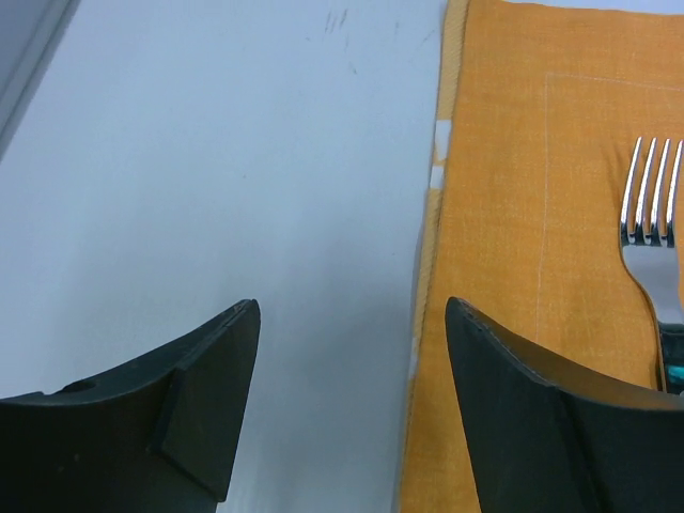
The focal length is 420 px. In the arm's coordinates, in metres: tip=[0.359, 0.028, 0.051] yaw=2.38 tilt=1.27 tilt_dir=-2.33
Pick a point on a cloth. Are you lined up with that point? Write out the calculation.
Cloth: at (561, 86)
Where the gripper would land if lowered vertically: (352, 332)
Error right in the picture ≈ 0.111 m
Error up in the picture ≈ 0.128 m
Picture right, in the arm's axes = (cos(yaw), sin(yaw)) = (cos(2.38), sin(2.38)) = (-0.724, 0.690)
Picture up, in the arm's axes = (-sin(yaw), cos(yaw)) = (-0.690, -0.724)
Move = error right × picture right + error up × picture up = 0.111 × (-0.724, 0.690) + 0.128 × (-0.690, -0.724) = (-0.169, -0.016) m
Goal = tip + move = (0.359, 0.028) + (-0.169, -0.016) = (0.190, 0.012) m
Length of the move = √((-0.169)² + (-0.016)²) = 0.170 m
Lined up (within 0.02 m)? 0.170 ≥ 0.02, so no
